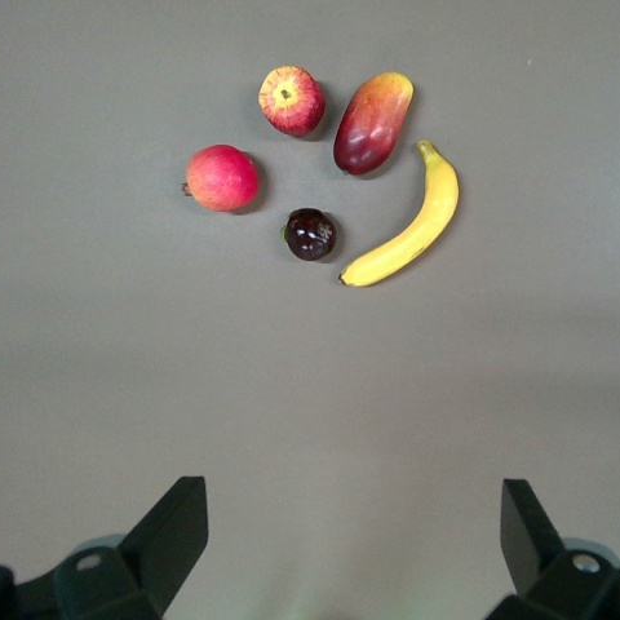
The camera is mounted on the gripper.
teleop here, will the apple @ 291,97 fit between the pads at 4 cm open? Return a boolean.
Answer:
false
How far from the camera would you say the apple @ 291,97 is? Tell me briefly.
Answer:
The range from the camera to the apple @ 291,97 is 53.9 cm.
